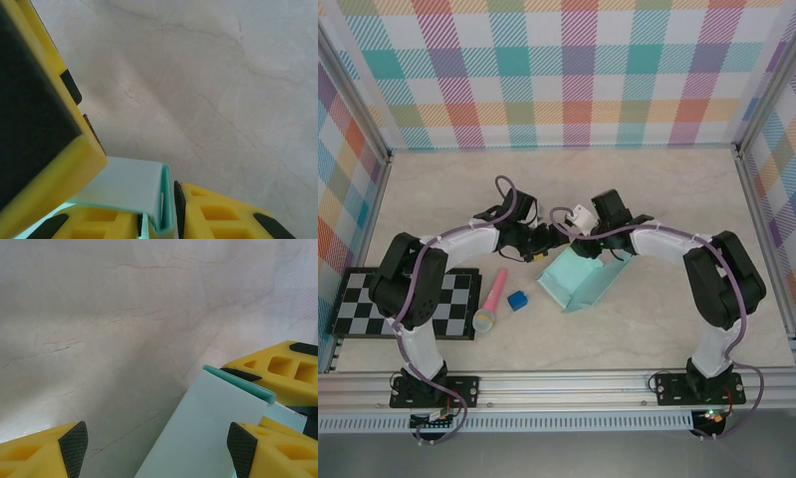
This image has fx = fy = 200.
Straight-line distance, the paper box seen at (208, 433) to point (66, 312)? (in centimeters) Tell me briefly.

About 10.1 cm.

Estimate the distance between the camera and the paper box seen at (208, 433). (in centimeters) Tell me briefly.

Roughly 10.5 cm from the viewpoint.

depth from camera for point (12, 441)
(in centimeters) Tell me briefly.

7.0 cm, roughly.

What depth would a depth sensor at the camera report for point (66, 312)? (in centimeters) Tell me briefly.

It's 10.6 cm away.

Estimate the distance between the camera and point (292, 360). (in centimeters) Tell me briefly.

Its depth is about 10.4 cm.

what depth is point (73, 467) at
(in centimeters) Tell me briefly.

It's about 8.0 cm away.

Depth estimate for point (237, 294), please. (in centimeters) Tell me briefly.

Around 21.3 cm.

